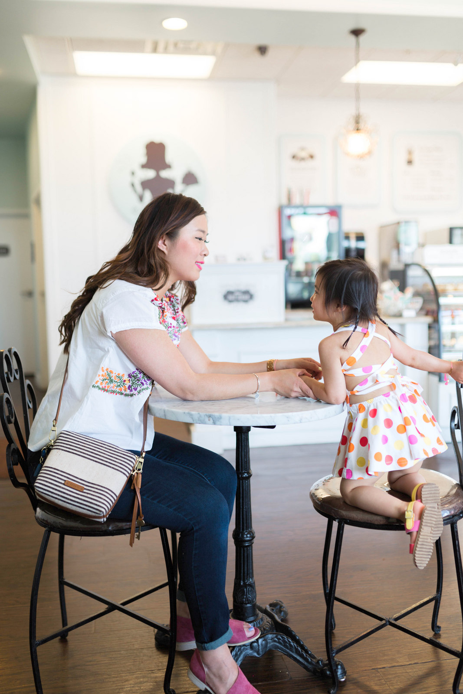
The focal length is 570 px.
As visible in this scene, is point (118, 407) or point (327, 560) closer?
point (118, 407)

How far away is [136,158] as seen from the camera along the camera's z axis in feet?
18.1

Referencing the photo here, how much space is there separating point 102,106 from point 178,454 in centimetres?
460

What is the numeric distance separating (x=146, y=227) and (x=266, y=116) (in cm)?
450

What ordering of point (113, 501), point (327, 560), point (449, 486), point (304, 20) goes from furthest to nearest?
1. point (304, 20)
2. point (327, 560)
3. point (449, 486)
4. point (113, 501)

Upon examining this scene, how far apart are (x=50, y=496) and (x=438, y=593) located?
4.22 feet

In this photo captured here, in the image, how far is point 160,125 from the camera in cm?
555

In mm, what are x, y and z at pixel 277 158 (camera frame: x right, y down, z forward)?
(519, -2151, 6539)

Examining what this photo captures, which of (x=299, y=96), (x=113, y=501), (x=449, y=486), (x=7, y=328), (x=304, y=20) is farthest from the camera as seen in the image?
(x=7, y=328)

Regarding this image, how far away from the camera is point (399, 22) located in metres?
3.96

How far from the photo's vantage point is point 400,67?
567cm

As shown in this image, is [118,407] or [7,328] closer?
[118,407]

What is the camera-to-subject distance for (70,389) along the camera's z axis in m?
1.59

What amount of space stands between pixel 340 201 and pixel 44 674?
594 cm

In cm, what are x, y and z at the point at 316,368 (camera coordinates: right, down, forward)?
(27, 7, 181)

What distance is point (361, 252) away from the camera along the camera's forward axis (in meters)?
6.63

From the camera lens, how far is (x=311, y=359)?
1850mm

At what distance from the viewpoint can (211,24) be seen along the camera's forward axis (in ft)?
12.8

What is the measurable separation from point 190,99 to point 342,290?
4.54m

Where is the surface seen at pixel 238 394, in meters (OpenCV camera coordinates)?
(0.02, 0.13, 1.61)

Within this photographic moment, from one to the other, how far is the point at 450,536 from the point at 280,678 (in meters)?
1.27

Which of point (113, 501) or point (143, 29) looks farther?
point (143, 29)

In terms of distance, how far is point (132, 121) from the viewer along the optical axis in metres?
5.51
